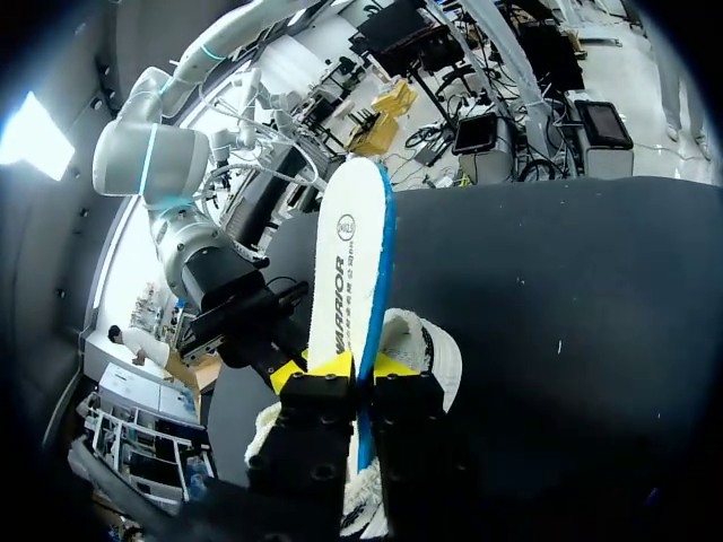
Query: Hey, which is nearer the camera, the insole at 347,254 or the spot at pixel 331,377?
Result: spot at pixel 331,377
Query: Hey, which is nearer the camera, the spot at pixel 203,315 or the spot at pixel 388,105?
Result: spot at pixel 203,315
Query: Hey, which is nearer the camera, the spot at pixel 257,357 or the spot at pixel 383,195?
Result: spot at pixel 383,195
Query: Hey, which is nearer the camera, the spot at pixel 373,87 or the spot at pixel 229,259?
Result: spot at pixel 229,259
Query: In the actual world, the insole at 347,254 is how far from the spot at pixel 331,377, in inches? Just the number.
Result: 2.1
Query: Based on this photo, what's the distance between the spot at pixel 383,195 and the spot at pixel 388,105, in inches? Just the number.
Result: 107.1
